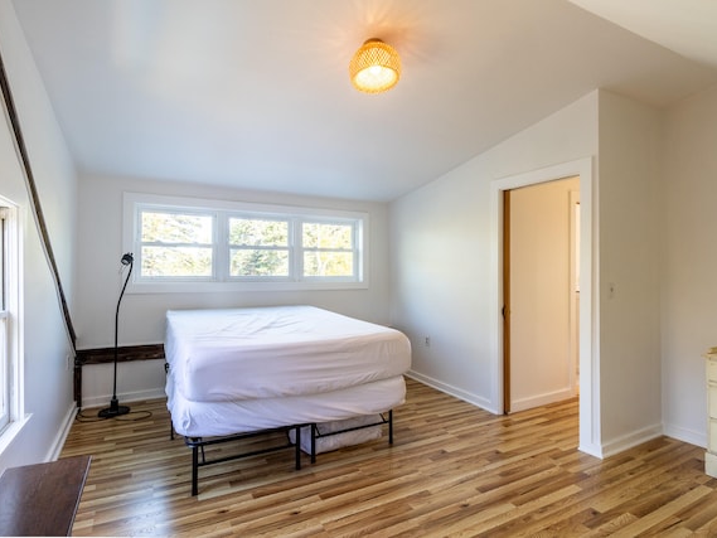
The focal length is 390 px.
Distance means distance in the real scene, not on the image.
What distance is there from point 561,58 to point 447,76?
0.68m

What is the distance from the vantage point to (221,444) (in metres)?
2.87

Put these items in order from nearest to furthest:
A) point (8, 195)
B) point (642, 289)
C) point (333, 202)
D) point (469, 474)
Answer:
point (8, 195) < point (469, 474) < point (642, 289) < point (333, 202)

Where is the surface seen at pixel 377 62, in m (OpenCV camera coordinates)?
(0.10, -1.08, 2.03)

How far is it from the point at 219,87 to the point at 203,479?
2.46 m

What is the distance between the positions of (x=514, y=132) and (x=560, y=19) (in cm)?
122

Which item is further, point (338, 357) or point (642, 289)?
point (642, 289)

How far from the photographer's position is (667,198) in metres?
3.05

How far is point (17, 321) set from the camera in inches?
76.5

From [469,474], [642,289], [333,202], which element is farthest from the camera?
[333,202]

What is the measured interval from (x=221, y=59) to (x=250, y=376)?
1.85 m

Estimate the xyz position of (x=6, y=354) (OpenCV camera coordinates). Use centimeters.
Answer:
(-172, 42, 190)

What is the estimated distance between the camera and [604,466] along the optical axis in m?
2.53

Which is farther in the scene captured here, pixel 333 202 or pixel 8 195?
pixel 333 202

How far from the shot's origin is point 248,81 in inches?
98.0

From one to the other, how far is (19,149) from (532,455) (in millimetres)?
3503

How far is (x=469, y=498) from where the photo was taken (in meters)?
2.18

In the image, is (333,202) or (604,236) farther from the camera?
(333,202)

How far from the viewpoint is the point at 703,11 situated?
1623 mm

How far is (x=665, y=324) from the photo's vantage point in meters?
3.05

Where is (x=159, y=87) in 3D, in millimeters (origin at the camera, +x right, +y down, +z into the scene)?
(-1277, -1164, 2490)

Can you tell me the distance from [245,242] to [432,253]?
2.11m

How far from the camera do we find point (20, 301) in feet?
6.42
